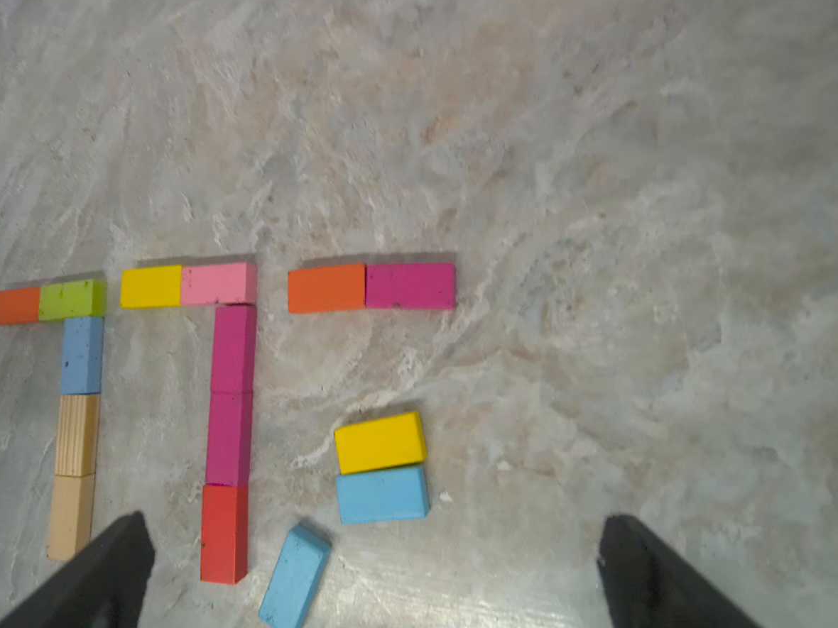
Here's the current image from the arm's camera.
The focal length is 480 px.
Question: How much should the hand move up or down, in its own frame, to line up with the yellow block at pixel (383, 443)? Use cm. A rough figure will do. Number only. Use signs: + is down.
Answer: +15

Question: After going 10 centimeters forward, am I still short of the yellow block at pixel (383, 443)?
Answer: yes

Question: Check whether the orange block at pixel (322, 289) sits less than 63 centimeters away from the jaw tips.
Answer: yes

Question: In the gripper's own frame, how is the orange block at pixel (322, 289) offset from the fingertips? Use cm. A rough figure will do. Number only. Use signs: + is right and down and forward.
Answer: [-5, +8, +24]

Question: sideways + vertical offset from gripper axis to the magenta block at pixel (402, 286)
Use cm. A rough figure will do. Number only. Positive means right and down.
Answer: [+1, +7]

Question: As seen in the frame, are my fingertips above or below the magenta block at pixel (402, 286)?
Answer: below

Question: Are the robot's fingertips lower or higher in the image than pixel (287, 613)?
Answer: higher

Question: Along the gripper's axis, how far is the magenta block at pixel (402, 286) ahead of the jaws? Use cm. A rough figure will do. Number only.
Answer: 22

